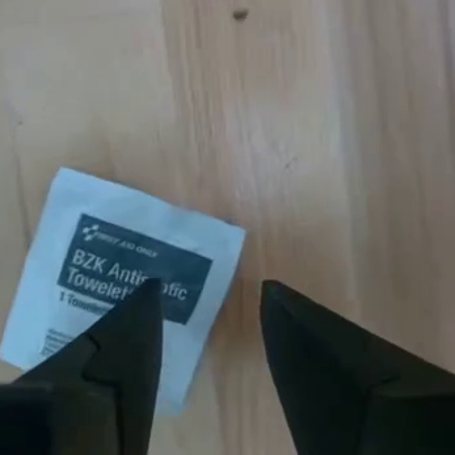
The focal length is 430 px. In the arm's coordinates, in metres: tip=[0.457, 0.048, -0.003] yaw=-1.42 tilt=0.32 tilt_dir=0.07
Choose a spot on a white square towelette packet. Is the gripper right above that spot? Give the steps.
White square towelette packet: at (126, 269)
Where the gripper would land: (210, 288)
Gap right in the image ≈ -0.022 m
Gap up in the image ≈ 0.005 m
Image right, in the arm's axes = (cos(yaw), sin(yaw)) = (cos(-1.42), sin(-1.42)) = (0.150, -0.989)
Image up, in the arm's axes = (-sin(yaw), cos(yaw)) = (0.989, 0.150)
Move = gap right × image right + gap up × image up = -0.022 × (0.150, -0.989) + 0.005 × (0.989, 0.150) = (0.002, 0.023) m
Goal = tip + move = (0.457, 0.048) + (0.002, 0.023) = (0.459, 0.071) m
Length of the move = √(0.002² + 0.023²) = 0.023 m
Lined up (within 0.02 m)? 0.023 ≥ 0.02, so no
